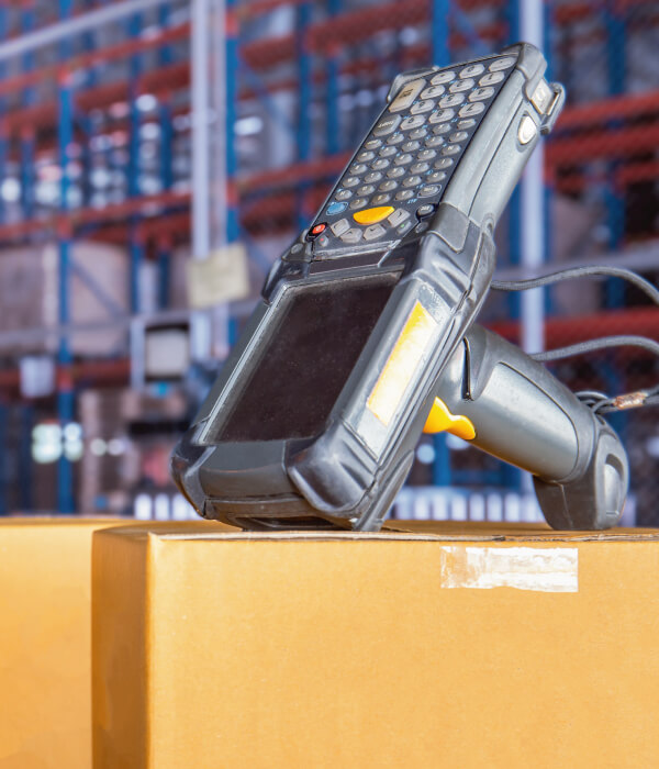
Which would the camera see as farther away: the yellow stripe on scanner @ (402, 364) or the scanner keypad? the scanner keypad
How broad is the handheld scanner @ (369, 307)? ~76 mm
How long is it, the yellow stripe on scanner @ (402, 364)? ~44 mm
Actual length of the scanner display, please. ~88 mm
From this vantage point, how far off is the scanner display? ~575 mm
